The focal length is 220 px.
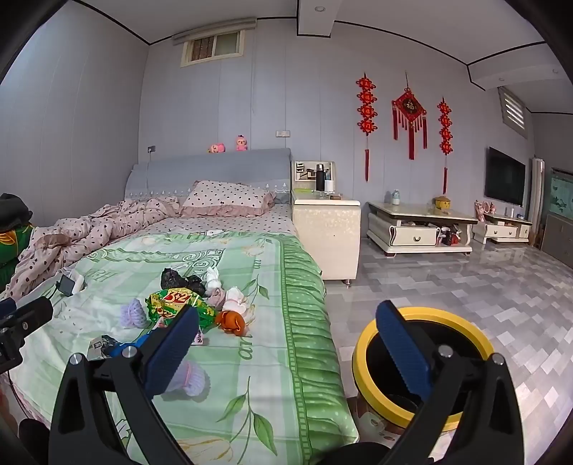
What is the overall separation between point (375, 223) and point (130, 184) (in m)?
2.968

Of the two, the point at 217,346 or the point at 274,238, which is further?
the point at 274,238

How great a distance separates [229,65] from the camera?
1989mm

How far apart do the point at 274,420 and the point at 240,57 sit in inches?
123.04

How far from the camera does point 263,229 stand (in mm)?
1314

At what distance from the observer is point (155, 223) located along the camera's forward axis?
1.585 metres

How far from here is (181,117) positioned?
7.225 ft

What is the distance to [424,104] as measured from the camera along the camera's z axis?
2.069 meters

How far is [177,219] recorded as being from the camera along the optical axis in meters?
1.666

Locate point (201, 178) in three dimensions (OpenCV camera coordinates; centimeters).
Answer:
(-89.3, -68.7, 211.4)

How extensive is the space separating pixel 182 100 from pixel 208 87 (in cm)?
37.5

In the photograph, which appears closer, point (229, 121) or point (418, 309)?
point (418, 309)

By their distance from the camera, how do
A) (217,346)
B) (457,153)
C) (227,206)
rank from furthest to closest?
(457,153) > (227,206) > (217,346)

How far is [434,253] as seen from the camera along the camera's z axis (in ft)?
6.892

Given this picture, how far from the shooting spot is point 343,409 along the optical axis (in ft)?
0.809

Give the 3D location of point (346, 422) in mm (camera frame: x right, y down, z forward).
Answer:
(82, 247, 221)

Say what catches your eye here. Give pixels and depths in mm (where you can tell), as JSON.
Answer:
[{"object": "cream nightstand", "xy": [326, 229], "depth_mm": 1436}, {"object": "snack bag", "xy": [172, 302], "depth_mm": 438}, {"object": "yellow-rimmed black bin", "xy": [429, 311], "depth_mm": 373}, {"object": "tiled floor", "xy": [483, 286]}]

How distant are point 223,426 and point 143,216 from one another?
1.789m
